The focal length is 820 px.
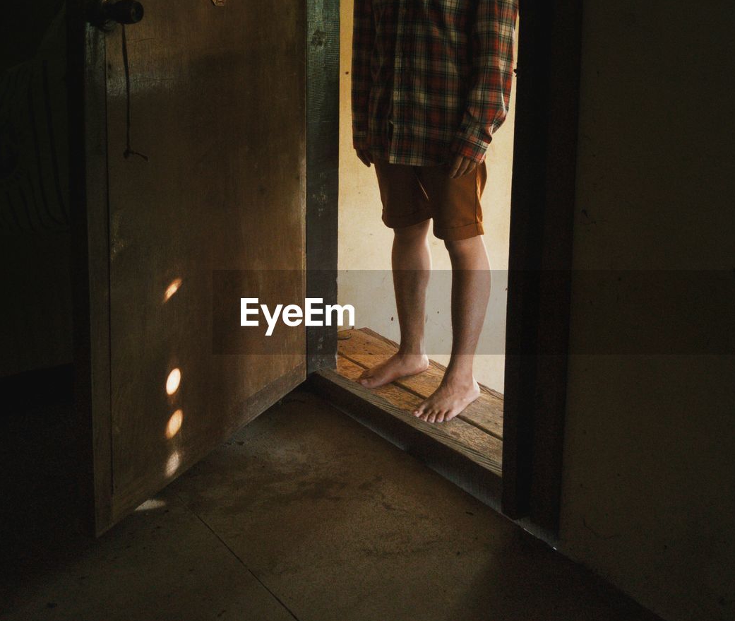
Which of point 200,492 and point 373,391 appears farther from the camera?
point 373,391

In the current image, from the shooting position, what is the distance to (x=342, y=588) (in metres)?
1.68

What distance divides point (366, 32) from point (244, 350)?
0.98 m

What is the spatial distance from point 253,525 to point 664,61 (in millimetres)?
1309

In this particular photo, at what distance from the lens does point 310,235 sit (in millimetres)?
2477

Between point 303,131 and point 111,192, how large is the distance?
846mm

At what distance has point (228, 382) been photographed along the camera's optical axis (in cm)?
212

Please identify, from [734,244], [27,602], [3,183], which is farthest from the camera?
[3,183]

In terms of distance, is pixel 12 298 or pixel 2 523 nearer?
pixel 2 523

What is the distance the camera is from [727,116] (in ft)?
4.39

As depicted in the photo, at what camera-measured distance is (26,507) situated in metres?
1.96

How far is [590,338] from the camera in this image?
162 cm

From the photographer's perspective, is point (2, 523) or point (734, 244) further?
point (2, 523)

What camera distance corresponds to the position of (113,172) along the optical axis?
5.22ft

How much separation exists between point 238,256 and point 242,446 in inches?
23.1

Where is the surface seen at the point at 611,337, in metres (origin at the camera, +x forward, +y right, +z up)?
(1.58, 0.46, -0.05)

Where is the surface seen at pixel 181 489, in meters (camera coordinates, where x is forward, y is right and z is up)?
(2.07, -0.47, -0.46)

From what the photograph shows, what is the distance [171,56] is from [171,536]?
3.48 ft

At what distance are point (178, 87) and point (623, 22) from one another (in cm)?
91

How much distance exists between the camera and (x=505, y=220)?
12.0ft

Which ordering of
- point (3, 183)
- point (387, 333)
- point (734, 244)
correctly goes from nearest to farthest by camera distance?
point (734, 244) < point (3, 183) < point (387, 333)

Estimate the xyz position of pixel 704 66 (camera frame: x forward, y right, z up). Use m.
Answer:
(1.36, 0.55, 0.40)

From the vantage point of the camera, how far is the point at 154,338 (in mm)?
1792
